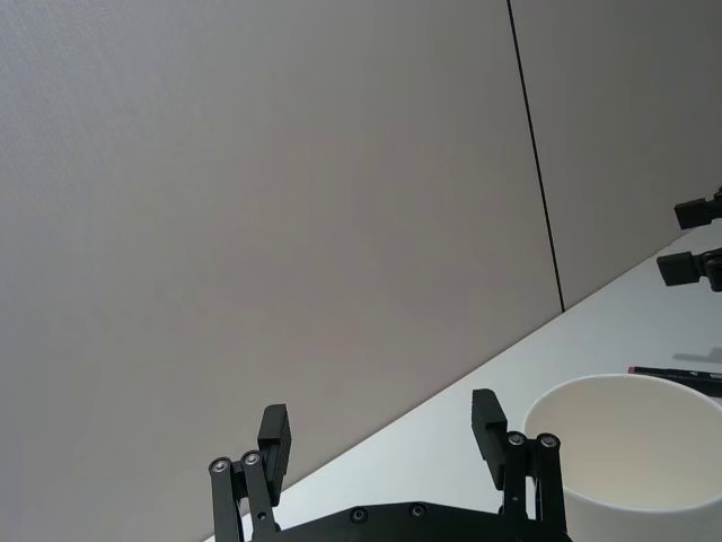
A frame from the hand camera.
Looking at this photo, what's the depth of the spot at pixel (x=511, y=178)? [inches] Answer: 19 in
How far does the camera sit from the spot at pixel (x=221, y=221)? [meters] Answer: 0.35 m
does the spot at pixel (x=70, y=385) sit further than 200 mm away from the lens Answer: yes
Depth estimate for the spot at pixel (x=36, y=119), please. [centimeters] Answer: 29 cm
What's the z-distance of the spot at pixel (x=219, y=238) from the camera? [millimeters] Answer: 354 mm
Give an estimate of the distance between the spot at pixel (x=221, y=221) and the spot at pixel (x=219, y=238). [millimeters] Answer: 14 mm
